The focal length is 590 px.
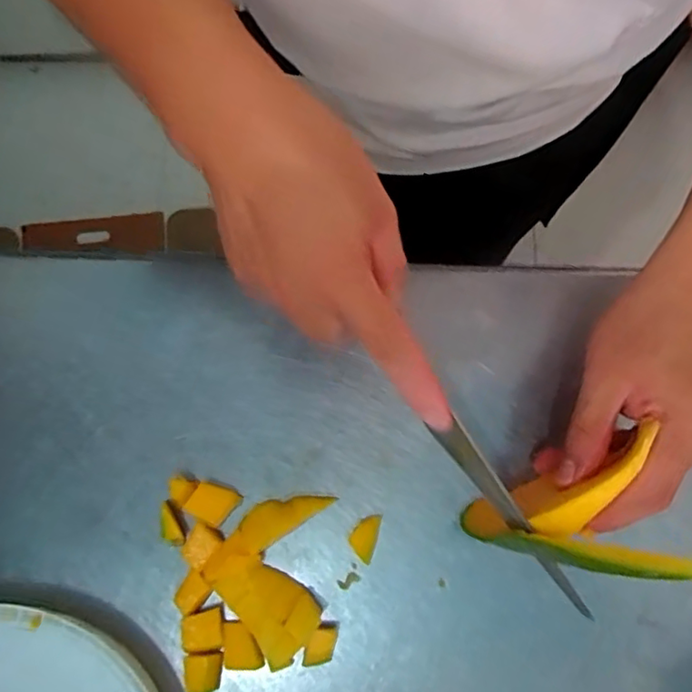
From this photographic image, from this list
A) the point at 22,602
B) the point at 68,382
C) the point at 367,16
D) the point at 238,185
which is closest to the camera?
the point at 238,185

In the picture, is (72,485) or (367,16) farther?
(72,485)

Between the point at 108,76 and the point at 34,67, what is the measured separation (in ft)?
0.574

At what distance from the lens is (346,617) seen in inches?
12.91

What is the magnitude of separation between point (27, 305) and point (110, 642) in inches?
8.04

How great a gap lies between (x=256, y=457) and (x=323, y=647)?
11.0 centimetres

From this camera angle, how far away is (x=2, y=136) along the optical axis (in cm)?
127.6

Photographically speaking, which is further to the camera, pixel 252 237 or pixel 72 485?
pixel 72 485

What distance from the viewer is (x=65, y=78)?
1330mm

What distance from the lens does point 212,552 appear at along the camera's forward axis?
323 millimetres

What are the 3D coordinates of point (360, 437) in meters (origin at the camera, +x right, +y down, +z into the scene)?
(0.009, 0.055, 0.358)

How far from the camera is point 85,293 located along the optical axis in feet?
1.205

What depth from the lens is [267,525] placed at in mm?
328

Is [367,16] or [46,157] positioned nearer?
[367,16]

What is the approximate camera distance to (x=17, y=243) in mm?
1231

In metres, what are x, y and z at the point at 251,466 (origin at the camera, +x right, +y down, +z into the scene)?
(-0.056, 0.071, 0.348)

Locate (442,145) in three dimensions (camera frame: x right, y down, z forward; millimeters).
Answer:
(65, -134, 395)

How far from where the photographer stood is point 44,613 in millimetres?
319

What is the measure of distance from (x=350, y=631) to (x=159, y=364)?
189 mm

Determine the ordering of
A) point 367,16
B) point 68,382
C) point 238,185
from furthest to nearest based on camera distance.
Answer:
point 68,382 > point 367,16 > point 238,185

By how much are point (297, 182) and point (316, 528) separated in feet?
0.661

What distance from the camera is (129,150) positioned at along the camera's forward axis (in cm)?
136.2

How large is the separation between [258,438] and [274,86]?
0.665 feet
